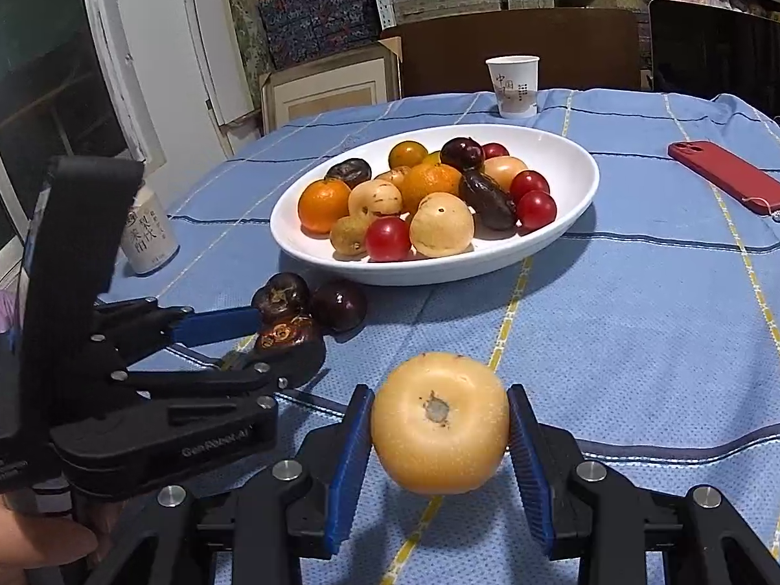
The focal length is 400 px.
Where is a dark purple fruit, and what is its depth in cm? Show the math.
Location: (339, 301)
Opposite edges: (313, 293), (365, 317)
Apparent size = sqrt((365 - 313)^2 + (317 - 293)^2) = 57 px
Physical size ≈ 3.4 cm
Depth = focal length * physical size / apparent size = 400 * 3.4 / 57 = 23.9 cm
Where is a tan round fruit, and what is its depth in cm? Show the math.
Location: (440, 415)
Opposite edges: (371, 423), (508, 423)
Apparent size = 508 - 371 = 137 px
Physical size ≈ 3.8 cm
Depth = focal length * physical size / apparent size = 400 * 3.8 / 137 = 11.1 cm
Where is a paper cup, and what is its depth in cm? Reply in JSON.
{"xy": [516, 73], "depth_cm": 45.6}
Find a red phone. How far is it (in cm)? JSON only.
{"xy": [721, 167], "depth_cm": 30.7}
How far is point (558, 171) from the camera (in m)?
0.311
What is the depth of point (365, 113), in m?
0.642
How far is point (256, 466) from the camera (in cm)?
16.5
